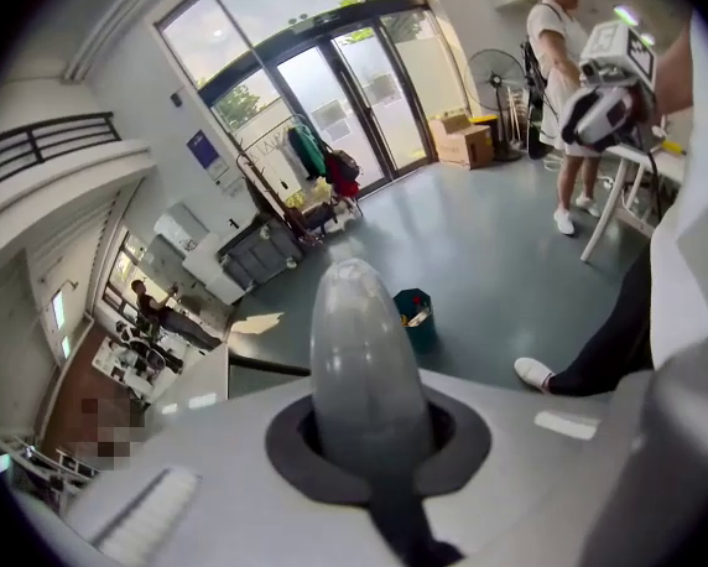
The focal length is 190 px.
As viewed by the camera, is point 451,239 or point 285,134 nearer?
point 451,239

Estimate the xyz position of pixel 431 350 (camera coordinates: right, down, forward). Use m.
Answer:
(0.423, 0.377, 0.955)

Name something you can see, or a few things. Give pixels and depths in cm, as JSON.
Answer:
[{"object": "trash can", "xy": [412, 313], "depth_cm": 97.2}]

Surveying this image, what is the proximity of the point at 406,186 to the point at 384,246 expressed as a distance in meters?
1.358

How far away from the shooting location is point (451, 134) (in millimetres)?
1885

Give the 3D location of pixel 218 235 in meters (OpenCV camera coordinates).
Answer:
(-2.111, -0.717, 2.511)

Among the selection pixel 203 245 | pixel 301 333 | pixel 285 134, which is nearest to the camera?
pixel 301 333

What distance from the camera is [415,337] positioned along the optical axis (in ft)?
2.933

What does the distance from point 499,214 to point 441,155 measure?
1.771 metres

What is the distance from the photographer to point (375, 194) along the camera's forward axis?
2.761 meters

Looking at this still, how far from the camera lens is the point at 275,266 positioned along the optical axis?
2481 mm

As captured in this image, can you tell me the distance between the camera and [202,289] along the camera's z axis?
2470mm

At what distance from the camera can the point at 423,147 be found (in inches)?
96.04

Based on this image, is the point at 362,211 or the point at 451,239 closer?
the point at 451,239

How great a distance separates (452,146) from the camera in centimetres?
199.7

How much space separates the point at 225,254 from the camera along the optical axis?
2.293 metres

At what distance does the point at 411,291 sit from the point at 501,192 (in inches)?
63.68

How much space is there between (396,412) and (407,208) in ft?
7.437
